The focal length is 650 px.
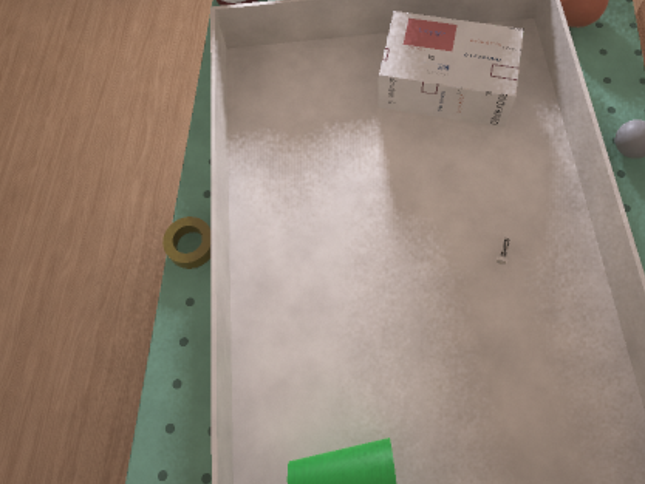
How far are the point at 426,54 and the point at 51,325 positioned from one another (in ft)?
3.82

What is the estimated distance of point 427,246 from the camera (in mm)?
693

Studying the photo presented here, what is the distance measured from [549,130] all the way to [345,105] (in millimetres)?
239

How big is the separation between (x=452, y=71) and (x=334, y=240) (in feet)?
0.74

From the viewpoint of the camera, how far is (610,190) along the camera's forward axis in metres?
0.63

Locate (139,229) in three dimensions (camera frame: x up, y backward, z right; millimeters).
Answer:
(31, -1591, -445)

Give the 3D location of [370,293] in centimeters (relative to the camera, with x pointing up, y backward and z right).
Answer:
(-5.3, -67.9, 5.0)

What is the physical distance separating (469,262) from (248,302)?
0.774 ft

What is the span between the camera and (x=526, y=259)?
681mm

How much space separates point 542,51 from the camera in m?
0.78

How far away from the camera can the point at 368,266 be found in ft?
2.26

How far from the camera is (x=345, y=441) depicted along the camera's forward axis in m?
0.63

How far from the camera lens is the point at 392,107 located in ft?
2.47

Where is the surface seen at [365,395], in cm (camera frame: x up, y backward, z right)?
(-14.8, -64.2, 4.2)

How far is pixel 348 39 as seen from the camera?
2.628ft

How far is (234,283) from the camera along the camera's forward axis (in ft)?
2.27
